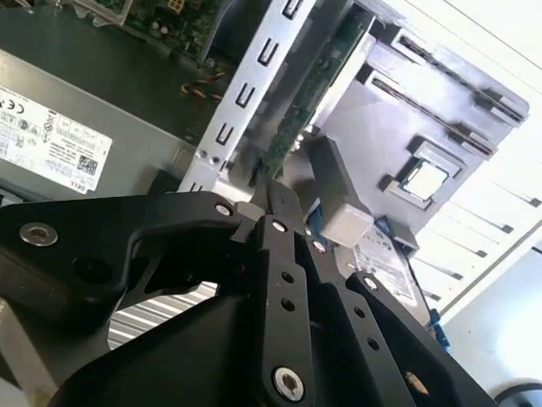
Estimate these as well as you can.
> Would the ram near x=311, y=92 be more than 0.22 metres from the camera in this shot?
Yep.
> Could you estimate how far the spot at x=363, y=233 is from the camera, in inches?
10.0 inches.
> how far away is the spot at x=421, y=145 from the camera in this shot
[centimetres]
35.6 centimetres.
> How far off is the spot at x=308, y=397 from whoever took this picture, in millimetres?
61 millimetres.
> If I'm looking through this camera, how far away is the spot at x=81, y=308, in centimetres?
6.4 centimetres.
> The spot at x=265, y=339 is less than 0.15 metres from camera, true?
Yep.
